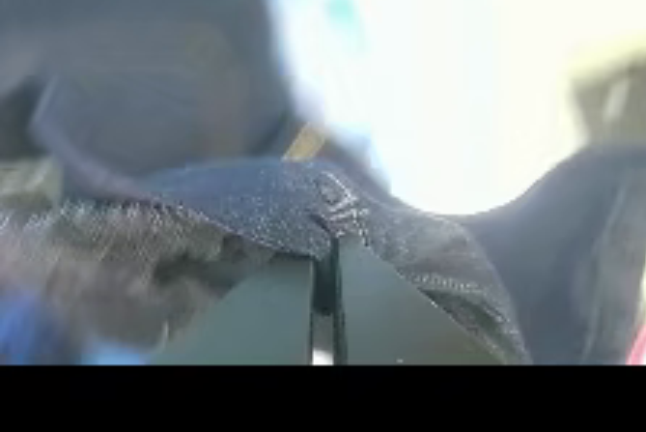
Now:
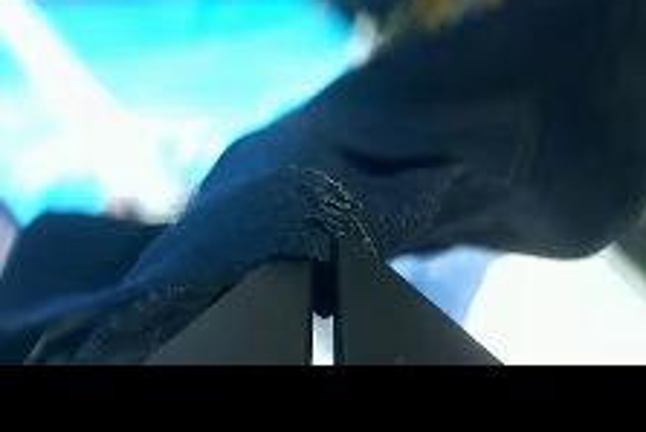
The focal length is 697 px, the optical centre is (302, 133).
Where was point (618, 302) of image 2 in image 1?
[566, 100]
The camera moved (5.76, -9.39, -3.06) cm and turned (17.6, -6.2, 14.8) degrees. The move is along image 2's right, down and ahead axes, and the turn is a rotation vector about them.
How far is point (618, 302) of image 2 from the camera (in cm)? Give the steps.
Match in image 1: (566, 100)
Lens distortion: small
Without the rotation = (566, 100) rotated by (-17.6, 6.2, -14.8) degrees = (672, 237)
Parallax in y = 237 − 302 = -65 px
Pixels from centre = 237 − 133 = 104 px
Depth = (focal length × move down − pixels from centre × move ahead) / parallax = (697 × (-9.39) − 104 × (-3.06)) / (-65) = (-6544.83 − (-318.24)) / (-65) = -6226.59 / (-65) = 95.8 cm
